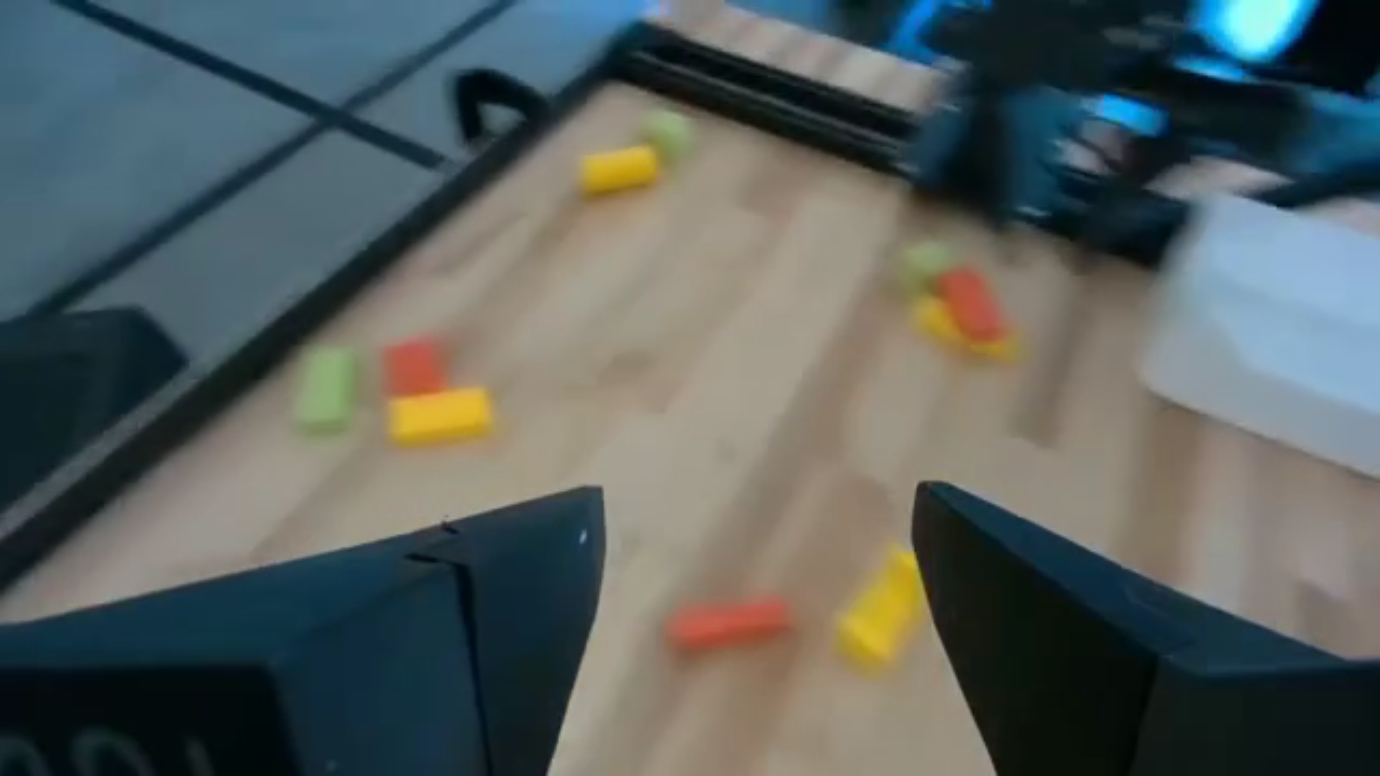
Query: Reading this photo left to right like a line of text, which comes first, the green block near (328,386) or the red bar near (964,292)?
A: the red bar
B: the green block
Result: B: the green block
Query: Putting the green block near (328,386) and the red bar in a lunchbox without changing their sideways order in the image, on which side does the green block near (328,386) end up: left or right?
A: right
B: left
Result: B: left
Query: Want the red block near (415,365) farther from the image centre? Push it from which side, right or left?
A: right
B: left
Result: A: right
